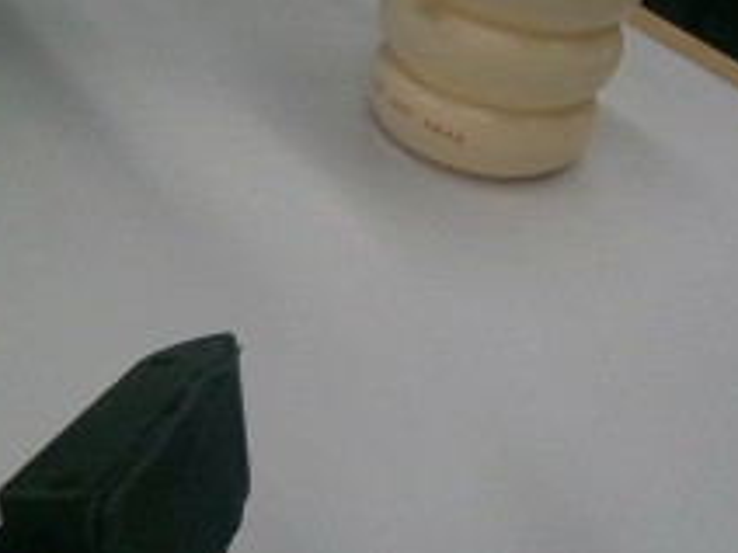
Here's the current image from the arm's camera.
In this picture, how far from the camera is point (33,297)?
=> 9.3 in or so.
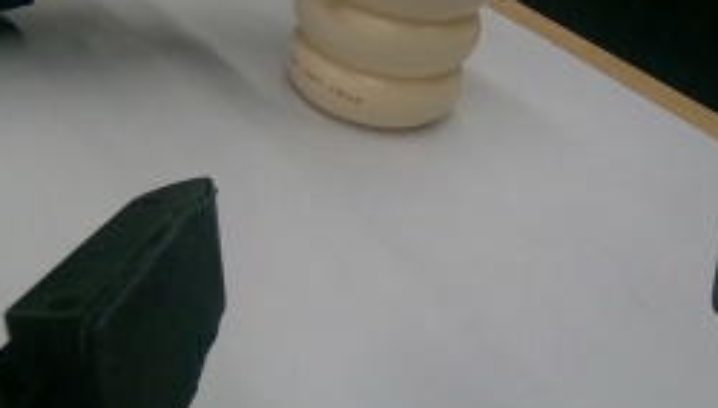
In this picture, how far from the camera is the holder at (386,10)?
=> 11.6 in or so.
